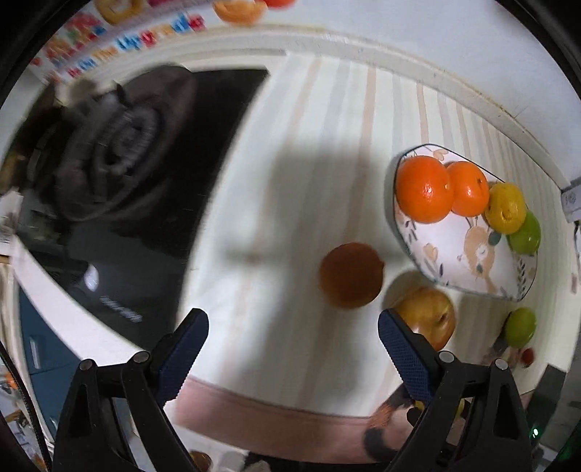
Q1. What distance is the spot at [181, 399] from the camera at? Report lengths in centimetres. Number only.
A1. 18.8

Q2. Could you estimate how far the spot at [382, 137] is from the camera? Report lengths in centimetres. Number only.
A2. 22.9

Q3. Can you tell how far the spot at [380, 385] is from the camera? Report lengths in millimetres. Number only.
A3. 188

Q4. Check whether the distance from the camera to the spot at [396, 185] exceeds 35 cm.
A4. No.

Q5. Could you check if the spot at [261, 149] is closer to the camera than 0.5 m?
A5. Yes.

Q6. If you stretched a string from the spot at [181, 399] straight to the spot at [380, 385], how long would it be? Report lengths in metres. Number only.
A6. 0.222

